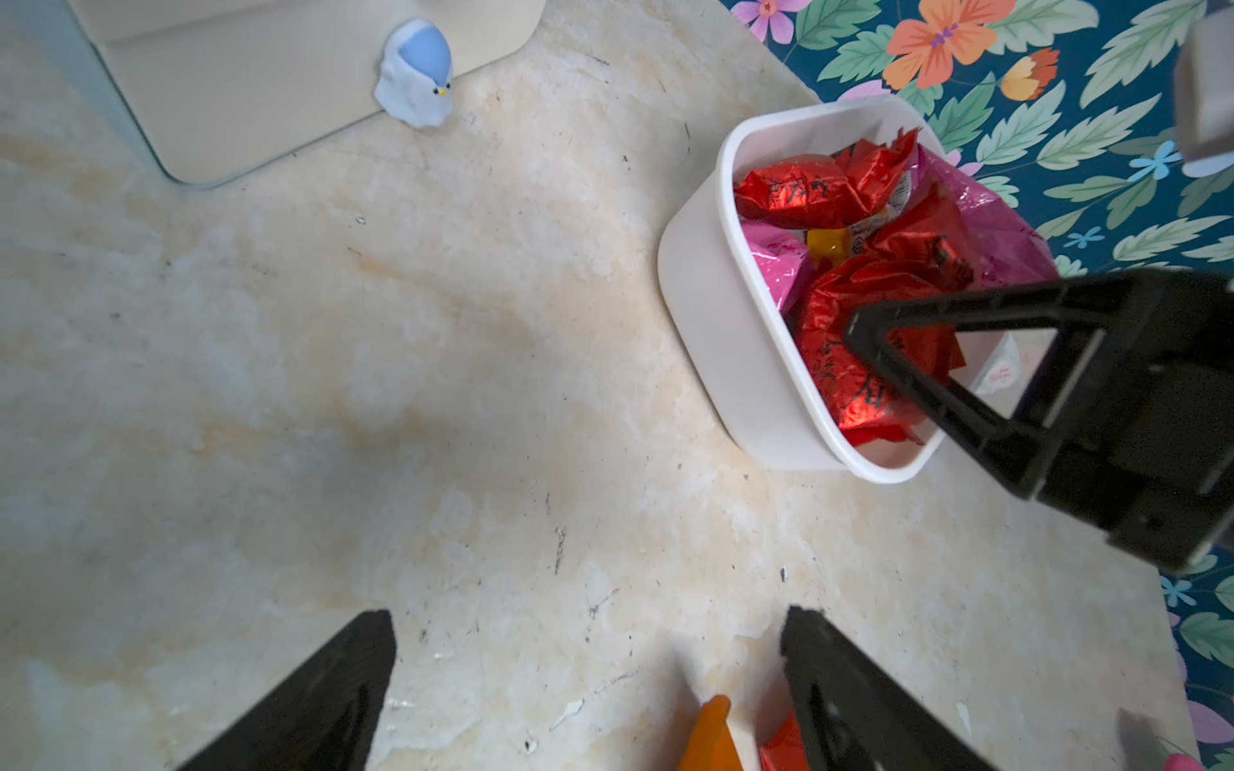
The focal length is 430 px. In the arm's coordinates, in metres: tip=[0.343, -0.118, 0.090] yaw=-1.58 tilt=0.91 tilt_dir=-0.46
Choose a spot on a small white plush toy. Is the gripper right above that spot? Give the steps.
Small white plush toy: at (418, 68)
Spot straight below the gripper: (499, 594)
Error right in the image ≈ -0.054 m
Error up in the image ≈ 0.167 m
Image right, in the arm's axes = (cos(yaw), sin(yaw)) = (cos(-1.58), sin(-1.58)) = (-0.009, -1.000)
Image up, in the arm's axes = (-sin(yaw), cos(yaw)) = (1.000, -0.009)
Move = error right × image right + error up × image up = -0.054 × (-0.009, -1.000) + 0.167 × (1.000, -0.009) = (0.167, 0.052) m
New position = tip + move = (0.343, -0.118) + (0.167, 0.052) = (0.510, -0.066) m
Length of the move = √(0.167² + 0.052²) = 0.175 m
Lined up (within 0.02 m)? 0.175 ≥ 0.02, so no
